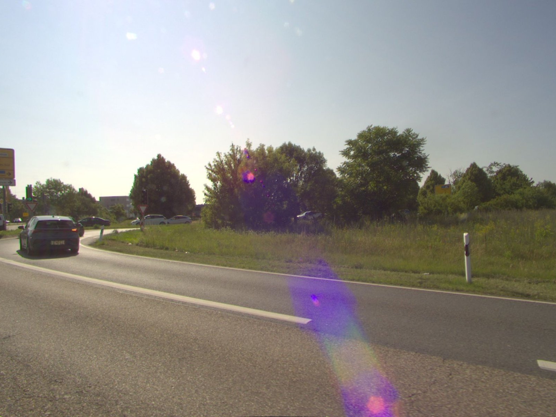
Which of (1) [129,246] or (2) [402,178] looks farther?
(2) [402,178]

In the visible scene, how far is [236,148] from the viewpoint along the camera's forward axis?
90.7 ft

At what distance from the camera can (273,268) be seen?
996cm

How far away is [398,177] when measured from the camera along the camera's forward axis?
3670 cm

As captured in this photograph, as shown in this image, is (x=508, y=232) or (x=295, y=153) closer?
(x=508, y=232)

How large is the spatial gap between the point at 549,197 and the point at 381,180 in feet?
105

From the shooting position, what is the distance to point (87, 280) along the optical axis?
810cm

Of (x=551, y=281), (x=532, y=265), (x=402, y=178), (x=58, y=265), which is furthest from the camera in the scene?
(x=402, y=178)

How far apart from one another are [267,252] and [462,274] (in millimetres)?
6764

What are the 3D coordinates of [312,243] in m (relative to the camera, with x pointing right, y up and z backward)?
(1.46, -1.42, -14.60)

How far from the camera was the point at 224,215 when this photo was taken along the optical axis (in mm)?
28566

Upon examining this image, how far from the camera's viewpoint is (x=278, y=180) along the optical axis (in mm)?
28132

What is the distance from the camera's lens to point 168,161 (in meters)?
54.7

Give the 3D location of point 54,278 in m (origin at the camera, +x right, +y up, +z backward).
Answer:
(-5.56, -1.66, -8.42)

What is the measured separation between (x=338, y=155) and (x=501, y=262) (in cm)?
2752

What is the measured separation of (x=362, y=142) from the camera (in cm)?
3338

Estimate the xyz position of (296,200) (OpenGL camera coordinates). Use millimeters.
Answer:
(1859, 774, -34520)

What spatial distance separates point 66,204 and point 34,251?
2590 inches

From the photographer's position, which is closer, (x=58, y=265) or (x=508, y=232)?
(x=58, y=265)

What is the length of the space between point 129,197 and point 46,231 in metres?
41.3

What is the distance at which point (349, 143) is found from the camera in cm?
3501

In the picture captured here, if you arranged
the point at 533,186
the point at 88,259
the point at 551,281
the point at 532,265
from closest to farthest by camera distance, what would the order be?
the point at 551,281
the point at 532,265
the point at 88,259
the point at 533,186

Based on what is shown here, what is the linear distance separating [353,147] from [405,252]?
21555 mm
